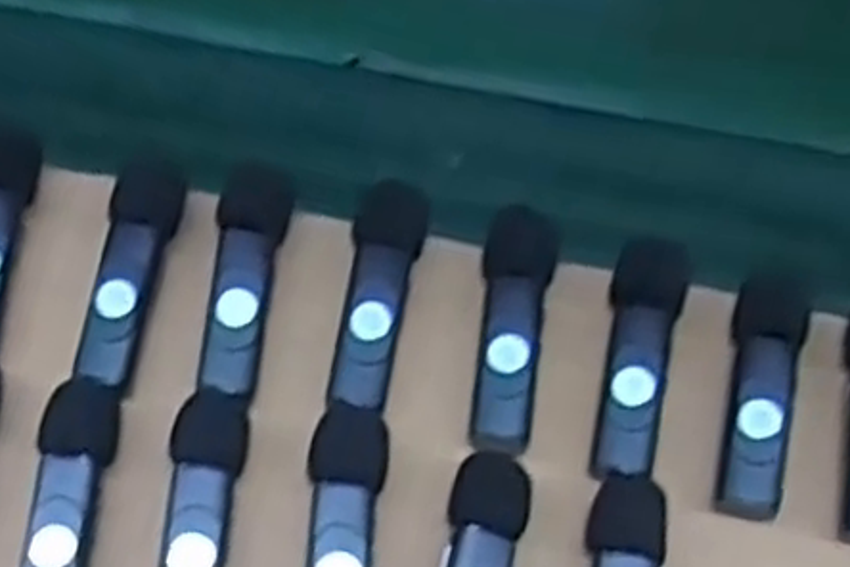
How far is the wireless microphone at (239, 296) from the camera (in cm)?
33.3
